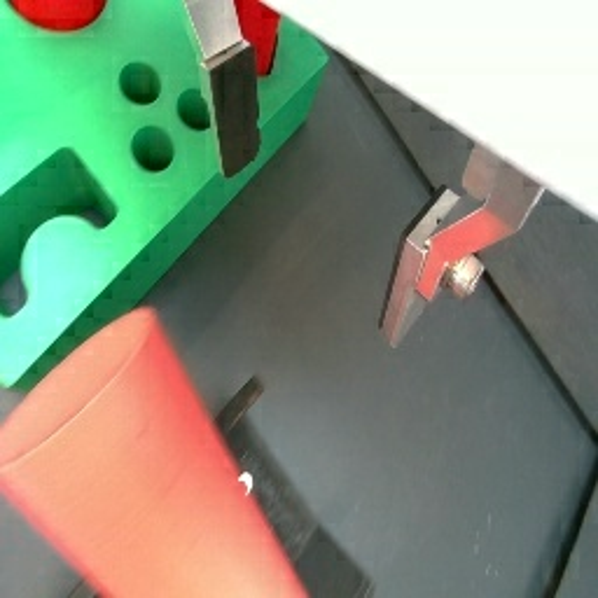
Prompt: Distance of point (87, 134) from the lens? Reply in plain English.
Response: The distance from the camera to point (87, 134) is 19 centimetres.

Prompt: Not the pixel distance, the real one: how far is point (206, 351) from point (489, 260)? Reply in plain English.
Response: The straight-line distance between point (206, 351) and point (489, 260) is 23 centimetres.

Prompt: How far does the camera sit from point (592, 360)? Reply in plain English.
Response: The camera depth at point (592, 360) is 28 centimetres.

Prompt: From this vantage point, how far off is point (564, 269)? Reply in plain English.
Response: From the viewpoint of this photo, point (564, 269) is 28 centimetres away.

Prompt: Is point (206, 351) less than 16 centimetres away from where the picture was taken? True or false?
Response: False.

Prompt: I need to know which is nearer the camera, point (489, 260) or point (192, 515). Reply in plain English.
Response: Depth-wise, of point (489, 260) and point (192, 515), the nearer is point (192, 515).

